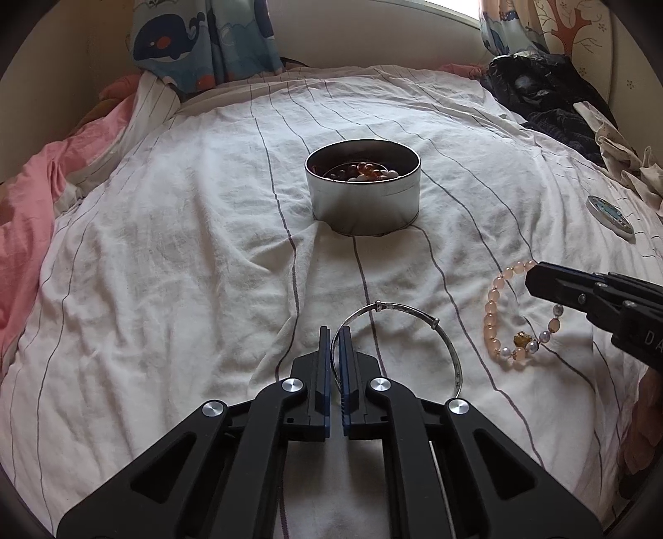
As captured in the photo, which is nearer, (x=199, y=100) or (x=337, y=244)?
(x=337, y=244)

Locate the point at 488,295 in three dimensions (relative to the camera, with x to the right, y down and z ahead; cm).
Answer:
(10.7, 1.7, 14.7)

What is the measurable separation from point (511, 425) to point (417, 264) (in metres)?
0.12

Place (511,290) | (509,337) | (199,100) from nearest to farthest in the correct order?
(509,337) → (511,290) → (199,100)

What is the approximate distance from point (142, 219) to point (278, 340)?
0.19 metres

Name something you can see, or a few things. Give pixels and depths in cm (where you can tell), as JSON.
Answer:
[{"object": "thin silver bangle", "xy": [419, 319]}, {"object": "bracelet", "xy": [499, 315]}, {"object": "round silver tin", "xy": [363, 188], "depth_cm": 17.0}, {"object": "pink blanket", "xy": [25, 207]}]

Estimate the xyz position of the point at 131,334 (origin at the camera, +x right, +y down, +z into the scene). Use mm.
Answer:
(-124, 40, 122)

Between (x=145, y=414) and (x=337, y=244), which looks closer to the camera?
(x=145, y=414)

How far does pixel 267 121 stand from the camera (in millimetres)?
428

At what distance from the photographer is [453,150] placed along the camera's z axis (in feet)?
0.94

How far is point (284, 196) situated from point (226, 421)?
0.20 m

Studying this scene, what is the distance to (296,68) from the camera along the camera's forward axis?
0.76 meters

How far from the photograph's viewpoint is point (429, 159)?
0.27 m

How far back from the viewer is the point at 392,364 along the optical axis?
122 millimetres

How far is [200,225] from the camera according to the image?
0.18 meters

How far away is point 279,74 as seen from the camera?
696 mm

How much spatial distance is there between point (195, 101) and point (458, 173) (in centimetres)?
77.2

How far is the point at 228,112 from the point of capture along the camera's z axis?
52.1 centimetres
